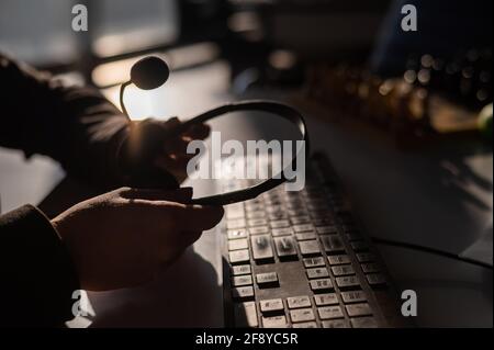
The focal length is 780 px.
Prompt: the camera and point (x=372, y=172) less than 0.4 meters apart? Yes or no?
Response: No.

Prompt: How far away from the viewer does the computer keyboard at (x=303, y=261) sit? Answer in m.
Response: Depth: 0.64 meters.

